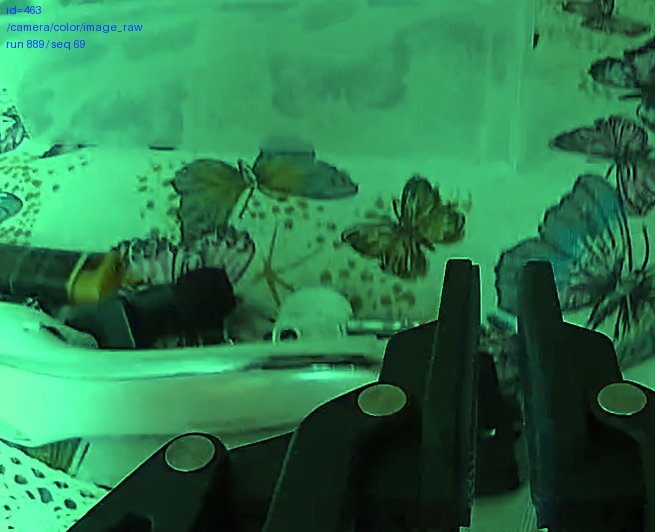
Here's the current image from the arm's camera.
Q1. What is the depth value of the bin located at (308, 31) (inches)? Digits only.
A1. 8.1

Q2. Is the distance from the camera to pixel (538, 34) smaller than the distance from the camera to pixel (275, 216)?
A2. Nope.

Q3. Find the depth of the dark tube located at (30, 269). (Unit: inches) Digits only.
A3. 8.6

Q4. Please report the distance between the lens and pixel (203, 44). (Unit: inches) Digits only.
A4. 8.7

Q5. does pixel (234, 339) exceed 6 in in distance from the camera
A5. Yep.

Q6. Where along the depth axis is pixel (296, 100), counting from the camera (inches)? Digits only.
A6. 9.2

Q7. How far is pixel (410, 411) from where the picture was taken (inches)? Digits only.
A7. 3.1

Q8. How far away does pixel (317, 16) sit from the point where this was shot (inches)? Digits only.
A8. 7.9

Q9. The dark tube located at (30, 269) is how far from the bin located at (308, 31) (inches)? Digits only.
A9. 5.5

